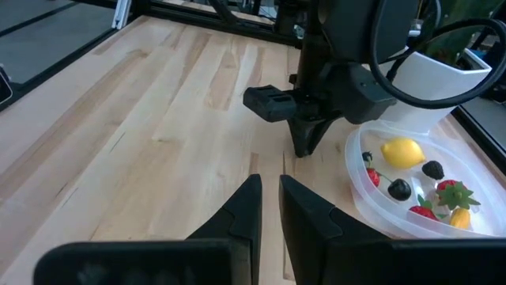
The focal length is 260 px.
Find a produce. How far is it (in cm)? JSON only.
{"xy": [401, 150], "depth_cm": 35.3}
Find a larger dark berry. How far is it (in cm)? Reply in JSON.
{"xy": [399, 188], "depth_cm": 31.3}
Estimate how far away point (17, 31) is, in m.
2.128
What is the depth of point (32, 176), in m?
0.262
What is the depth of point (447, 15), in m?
0.331
